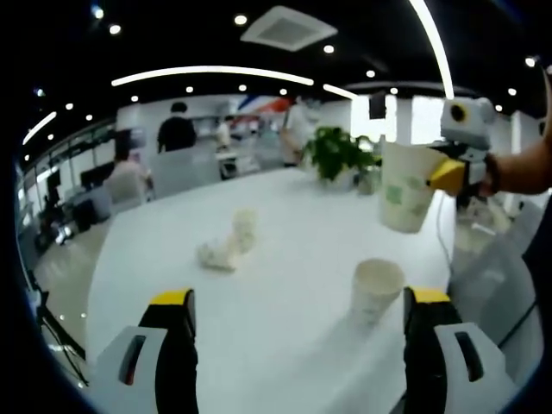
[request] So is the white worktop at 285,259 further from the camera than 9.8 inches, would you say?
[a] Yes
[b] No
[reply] [a]
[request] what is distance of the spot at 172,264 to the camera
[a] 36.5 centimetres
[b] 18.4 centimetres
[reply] [a]
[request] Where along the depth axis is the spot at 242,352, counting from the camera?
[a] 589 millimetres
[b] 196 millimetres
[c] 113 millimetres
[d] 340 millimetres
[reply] [b]
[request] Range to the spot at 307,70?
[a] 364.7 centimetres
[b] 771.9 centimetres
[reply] [a]
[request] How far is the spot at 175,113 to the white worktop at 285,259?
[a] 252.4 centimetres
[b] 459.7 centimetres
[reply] [a]
